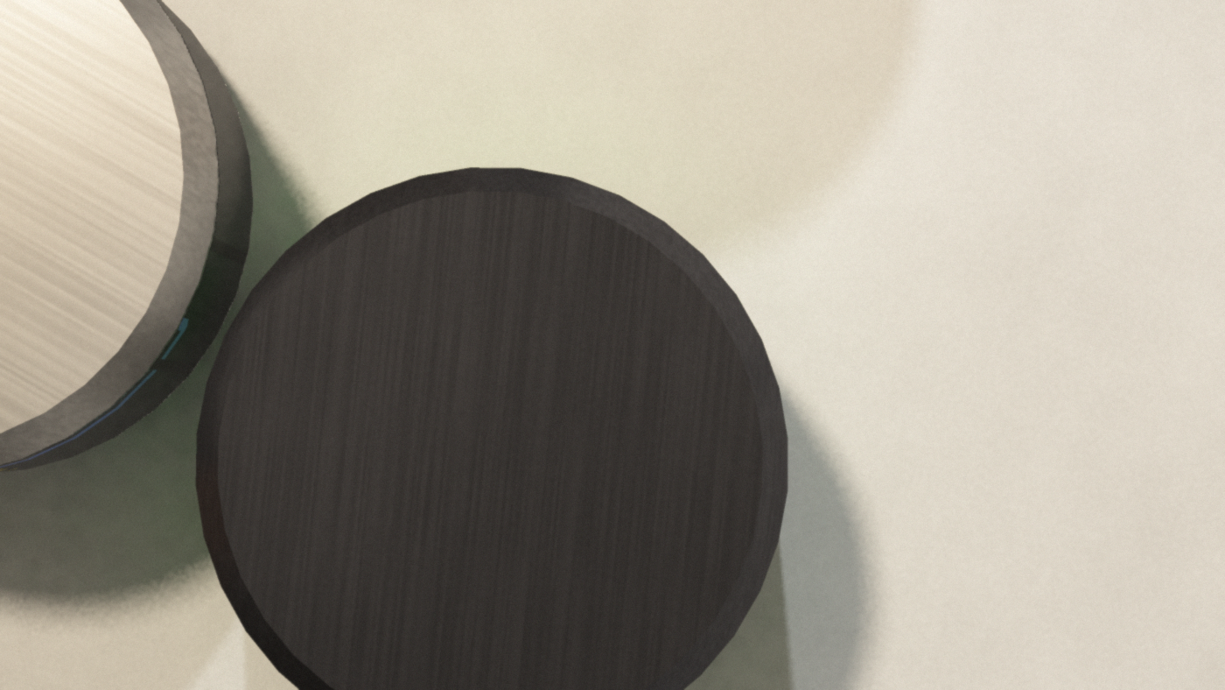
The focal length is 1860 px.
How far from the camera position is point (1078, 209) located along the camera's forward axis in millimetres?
299

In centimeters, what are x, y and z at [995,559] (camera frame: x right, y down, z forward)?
(6.1, 3.4, 29.6)

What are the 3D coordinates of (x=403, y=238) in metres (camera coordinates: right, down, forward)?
(-0.030, -0.015, 0.263)

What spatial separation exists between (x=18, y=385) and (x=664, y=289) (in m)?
0.092

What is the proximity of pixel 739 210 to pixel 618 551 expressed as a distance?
66 millimetres

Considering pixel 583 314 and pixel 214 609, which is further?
pixel 214 609

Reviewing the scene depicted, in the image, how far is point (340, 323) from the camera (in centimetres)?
26.3

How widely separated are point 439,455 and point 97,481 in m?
0.068

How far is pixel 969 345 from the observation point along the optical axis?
29.8cm

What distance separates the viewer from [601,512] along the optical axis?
26.2 cm

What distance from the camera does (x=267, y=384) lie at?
26.2 cm

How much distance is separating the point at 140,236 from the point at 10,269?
0.062ft

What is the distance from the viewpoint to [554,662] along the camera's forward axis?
0.261 m

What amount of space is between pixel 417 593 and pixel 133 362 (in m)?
0.052

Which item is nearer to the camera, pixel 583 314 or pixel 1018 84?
pixel 583 314

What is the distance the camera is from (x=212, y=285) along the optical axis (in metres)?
0.274

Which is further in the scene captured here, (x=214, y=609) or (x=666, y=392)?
(x=214, y=609)

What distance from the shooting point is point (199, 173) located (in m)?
0.265

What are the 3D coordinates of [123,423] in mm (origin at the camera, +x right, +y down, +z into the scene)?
(-75, 12, 285)

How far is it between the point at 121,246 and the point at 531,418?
0.206 ft

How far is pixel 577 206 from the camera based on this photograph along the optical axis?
0.263 metres
